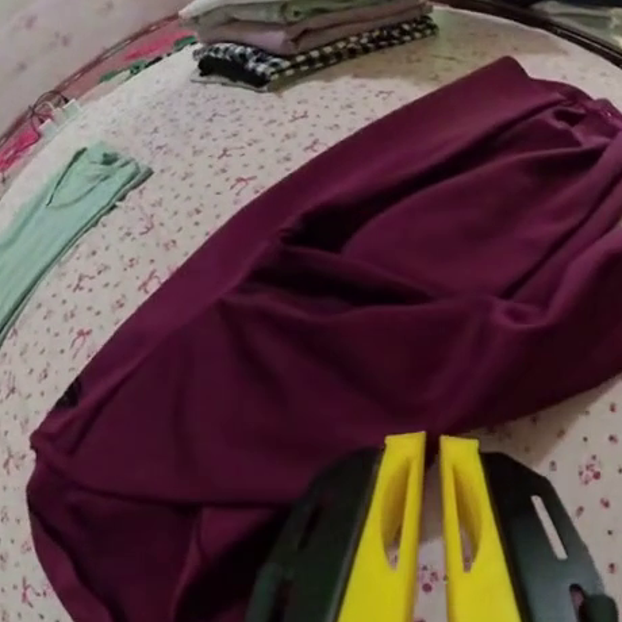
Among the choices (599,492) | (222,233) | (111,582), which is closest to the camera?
(599,492)

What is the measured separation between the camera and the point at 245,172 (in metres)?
0.406

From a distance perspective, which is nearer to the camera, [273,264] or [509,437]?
[509,437]

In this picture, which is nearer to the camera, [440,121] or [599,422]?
[599,422]

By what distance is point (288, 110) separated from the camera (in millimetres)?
472

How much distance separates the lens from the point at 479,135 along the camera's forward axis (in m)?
0.312

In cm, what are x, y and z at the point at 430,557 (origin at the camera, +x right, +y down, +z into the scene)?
(6.0, 13.1, 16.7)

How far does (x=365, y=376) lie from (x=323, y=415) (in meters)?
0.033

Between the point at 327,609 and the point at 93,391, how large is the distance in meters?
0.281

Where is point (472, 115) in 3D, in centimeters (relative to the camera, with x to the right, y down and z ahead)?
(14.7, -21.4, 36.2)

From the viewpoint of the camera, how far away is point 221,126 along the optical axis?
49.1 cm

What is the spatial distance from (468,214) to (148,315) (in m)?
0.252

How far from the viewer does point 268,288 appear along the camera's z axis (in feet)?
0.895

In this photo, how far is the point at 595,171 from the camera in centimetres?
28.4

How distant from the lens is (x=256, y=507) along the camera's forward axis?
0.616 ft

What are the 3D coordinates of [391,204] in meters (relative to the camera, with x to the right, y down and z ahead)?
(0.056, -0.081, 0.286)

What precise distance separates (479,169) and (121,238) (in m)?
0.351

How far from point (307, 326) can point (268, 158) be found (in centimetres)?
25.0

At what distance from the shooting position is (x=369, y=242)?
26.1 cm

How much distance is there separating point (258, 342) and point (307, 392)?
0.160 ft

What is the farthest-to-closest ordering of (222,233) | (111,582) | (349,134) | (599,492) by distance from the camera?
(349,134)
(222,233)
(111,582)
(599,492)

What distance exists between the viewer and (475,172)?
0.948ft

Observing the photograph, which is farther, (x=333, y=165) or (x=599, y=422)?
(x=333, y=165)
